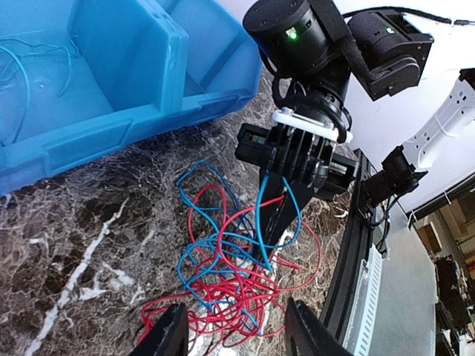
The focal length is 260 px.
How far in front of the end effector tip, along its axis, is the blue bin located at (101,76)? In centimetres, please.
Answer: 19.5cm
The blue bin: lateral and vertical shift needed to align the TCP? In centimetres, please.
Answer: left by 14.3cm / up by 9.3cm
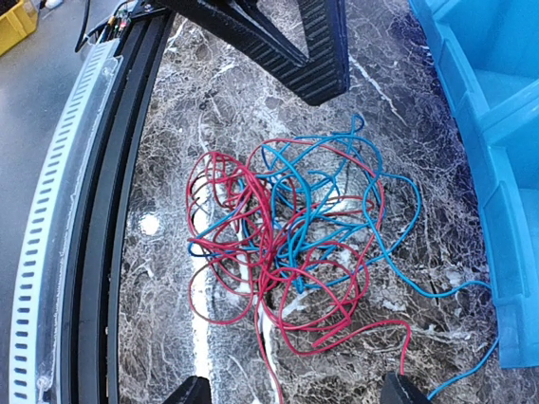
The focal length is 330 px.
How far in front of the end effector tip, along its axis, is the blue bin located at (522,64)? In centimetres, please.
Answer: 25.7cm
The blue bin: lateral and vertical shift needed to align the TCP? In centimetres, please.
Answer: right by 25.0cm / up by 13.6cm
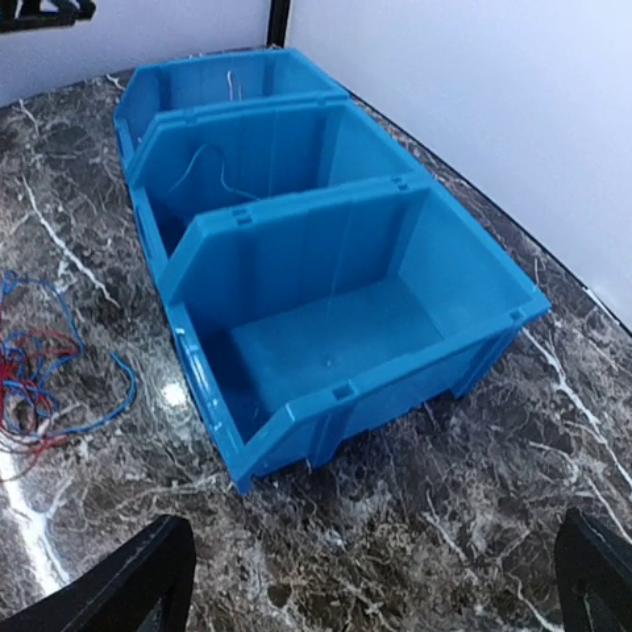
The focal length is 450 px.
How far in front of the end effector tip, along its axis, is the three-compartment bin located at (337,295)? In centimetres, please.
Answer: 32.0cm
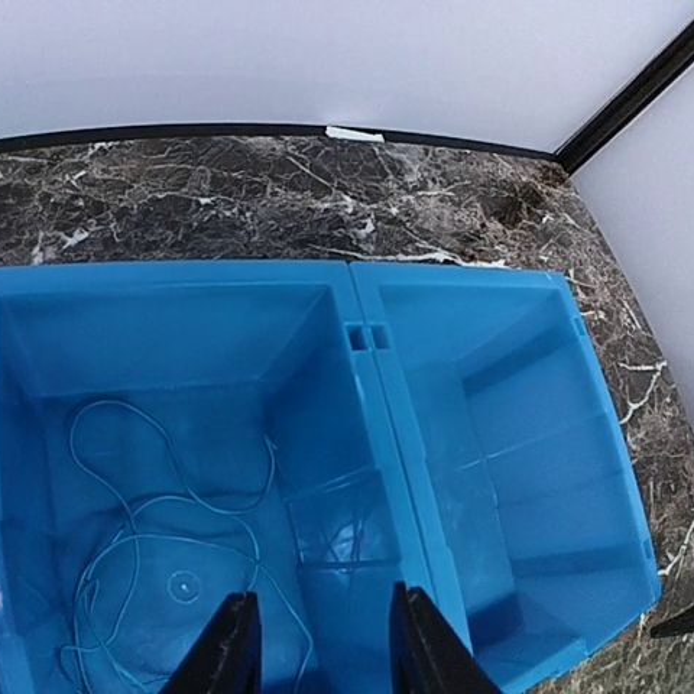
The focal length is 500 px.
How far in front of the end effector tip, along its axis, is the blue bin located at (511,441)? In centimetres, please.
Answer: 19.6cm
